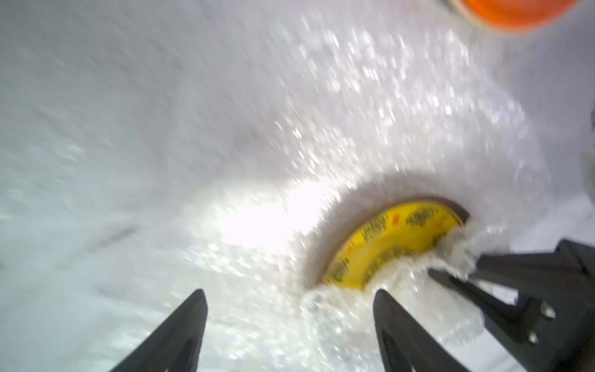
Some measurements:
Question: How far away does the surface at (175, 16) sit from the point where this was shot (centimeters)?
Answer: About 10.3 cm.

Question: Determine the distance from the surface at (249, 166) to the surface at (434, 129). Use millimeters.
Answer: About 133 mm.

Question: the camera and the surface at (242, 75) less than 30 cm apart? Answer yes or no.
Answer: Yes.

